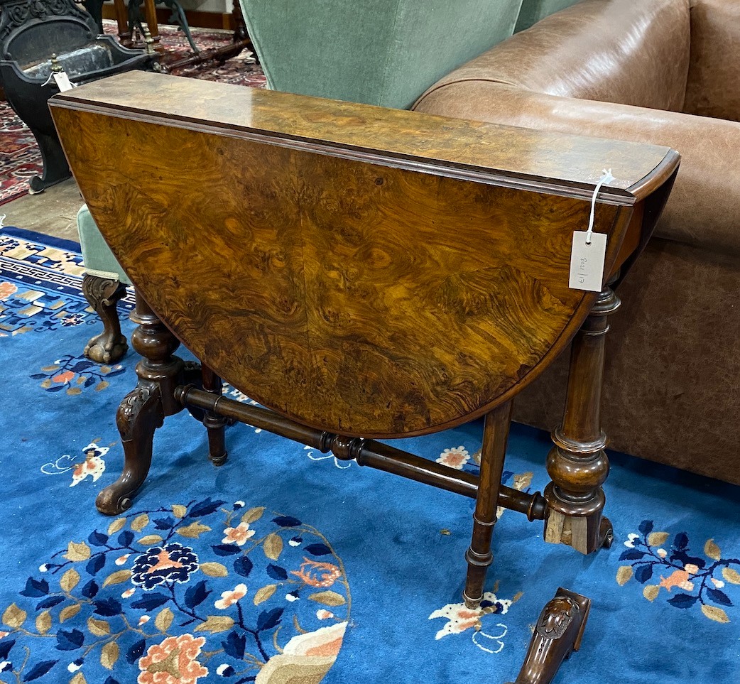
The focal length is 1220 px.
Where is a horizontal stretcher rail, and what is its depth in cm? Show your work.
Pixel: (361, 450)
Edges: (175, 391), (542, 509)
Size in the image = √((542 - 175)² + (509 - 391)²) = 386 px
Real size ≈ 60.7 cm
Depth = focal length · real size / size in the image = 1220 · 60.7 / 386 = 191.8 cm
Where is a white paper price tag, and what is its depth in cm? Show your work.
Pixel: (587, 261)
Edges: (585, 288), (587, 231)
Size in the image = √((587 - 585)² + (288 - 231)²) = 57 px
Real size ≈ 7.1 cm
Depth = focal length · real size / size in the image = 1220 · 7.1 / 57 = 152.0 cm
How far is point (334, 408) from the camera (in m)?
1.843
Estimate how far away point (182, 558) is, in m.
2.012
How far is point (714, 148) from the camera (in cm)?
175.8
